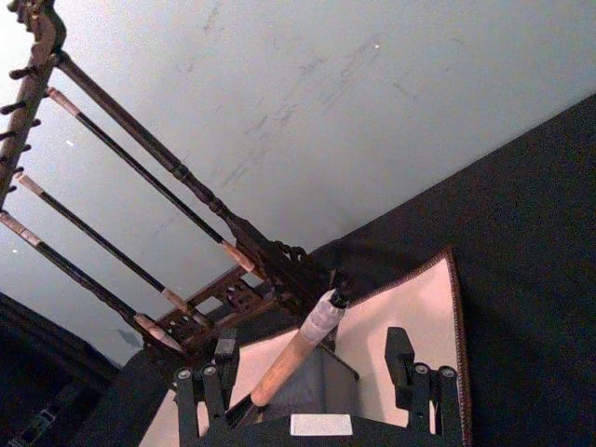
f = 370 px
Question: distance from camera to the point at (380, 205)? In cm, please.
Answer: about 45.4 centimeters

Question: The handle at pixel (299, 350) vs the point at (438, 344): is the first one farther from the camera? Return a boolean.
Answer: false

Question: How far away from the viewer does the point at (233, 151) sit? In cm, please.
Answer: about 46.8 centimeters

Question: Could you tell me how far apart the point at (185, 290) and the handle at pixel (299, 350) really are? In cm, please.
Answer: about 54.6 centimeters

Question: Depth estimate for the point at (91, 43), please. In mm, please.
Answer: about 427 millimeters

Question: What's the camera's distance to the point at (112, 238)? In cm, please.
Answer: about 66.8 centimeters

